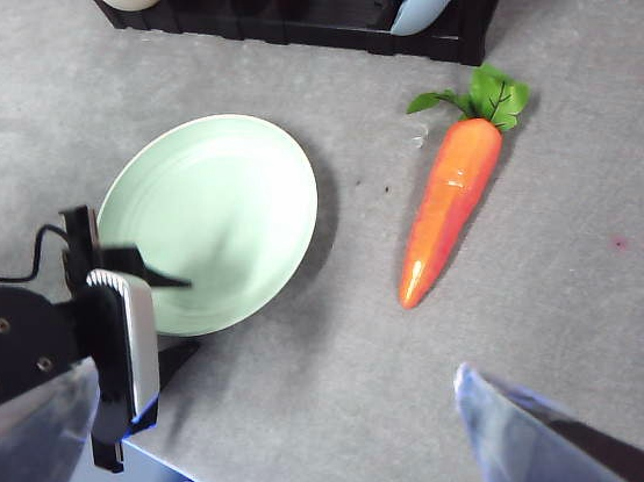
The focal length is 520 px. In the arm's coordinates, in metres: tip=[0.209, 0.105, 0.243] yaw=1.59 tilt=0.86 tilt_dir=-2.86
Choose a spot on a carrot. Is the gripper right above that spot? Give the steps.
Carrot: at (464, 165)
Going straight down, the gripper lands at: (380, 471)
Gap right in the image ≈ 0.075 m
Gap up in the image ≈ 0.190 m
Image right, in the arm's axes = (cos(yaw), sin(yaw)) = (cos(1.59), sin(1.59)) = (-0.019, 1.000)
Image up, in the arm's axes = (-sin(yaw), cos(yaw)) = (-1.000, -0.019)
Move = gap right × image right + gap up × image up = 0.075 × (-0.019, 1.000) + 0.190 × (-1.000, -0.019) = (-0.191, 0.071) m
Target = tip + move = (0.209, 0.105) + (-0.191, 0.071) = (0.018, 0.176) m
Length of the move = √((-0.191)² + 0.071²) = 0.204 m
Lined up (within 0.02 m)? 0.204 ≥ 0.02, so no
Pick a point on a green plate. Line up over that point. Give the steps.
Green plate: at (214, 202)
Going straight down, the gripper lands at: (380, 471)
Gap right in the image ≈ -0.127 m
Gap up in the image ≈ 0.221 m
Image right, in the arm's axes = (cos(yaw), sin(yaw)) = (cos(1.59), sin(1.59)) = (-0.019, 1.000)
Image up, in the arm's axes = (-sin(yaw), cos(yaw)) = (-1.000, -0.019)
Move = gap right × image right + gap up × image up = -0.127 × (-0.019, 1.000) + 0.221 × (-1.000, -0.019) = (-0.219, -0.131) m
Target = tip + move = (0.209, 0.105) + (-0.219, -0.131) = (-0.010, -0.026) m
Length of the move = √((-0.219)² + (-0.131)²) = 0.255 m
Lined up before moving (within 0.02 m)? 0.255 ≥ 0.02, so no
